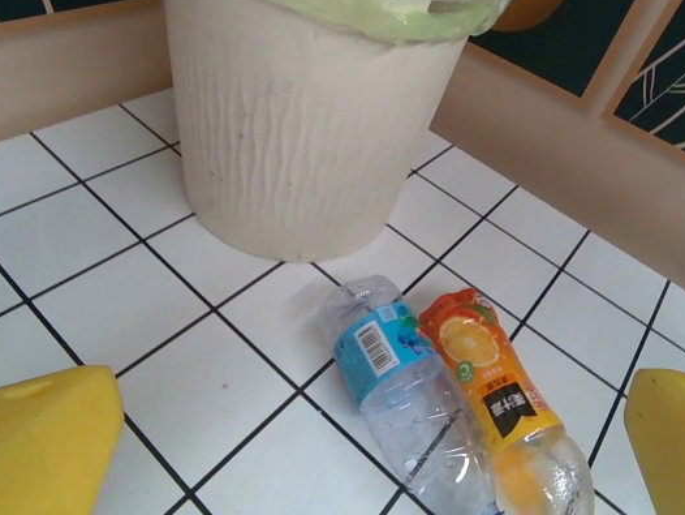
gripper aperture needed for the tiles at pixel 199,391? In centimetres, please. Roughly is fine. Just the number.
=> 9
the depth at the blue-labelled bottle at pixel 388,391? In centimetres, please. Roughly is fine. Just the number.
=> 35
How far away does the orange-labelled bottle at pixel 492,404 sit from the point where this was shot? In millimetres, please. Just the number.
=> 359
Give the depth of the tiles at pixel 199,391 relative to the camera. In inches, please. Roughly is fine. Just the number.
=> 15
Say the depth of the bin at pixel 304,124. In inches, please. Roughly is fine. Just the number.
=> 14
